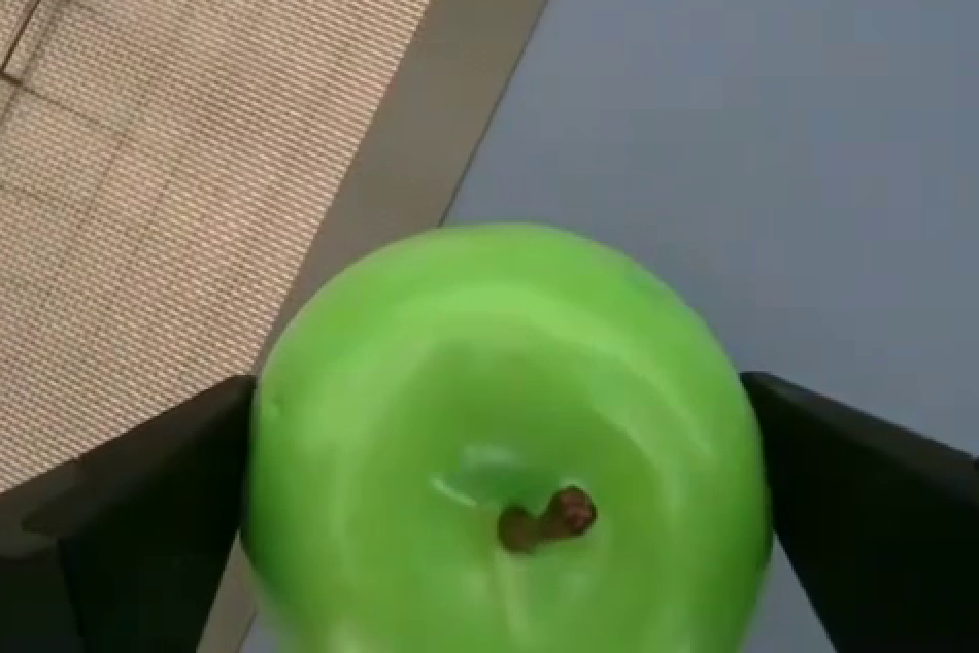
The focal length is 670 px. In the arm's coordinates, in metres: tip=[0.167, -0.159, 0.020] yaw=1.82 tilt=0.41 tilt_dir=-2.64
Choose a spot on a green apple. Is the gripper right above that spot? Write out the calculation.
Green apple: at (510, 435)
Going straight down, the gripper lands at: (494, 397)
Error right in the picture ≈ 0.002 m
Error up in the picture ≈ 0.000 m
Picture right, in the arm's axes = (cos(yaw), sin(yaw)) = (cos(1.82), sin(1.82)) = (-0.247, 0.969)
Picture up, in the arm's axes = (-sin(yaw), cos(yaw)) = (-0.969, -0.247)
Move = error right × picture right + error up × picture up = 0.002 × (-0.247, 0.969) + 0.000 × (-0.969, -0.247) = (0.000, 0.002) m
New position = tip + move = (0.167, -0.159) + (0.000, 0.002) = (0.167, -0.157) m
Length of the move = √(0.000² + 0.002²) = 0.002 m
Lined up (within 0.02 m)? 0.002 < 0.02, so yes
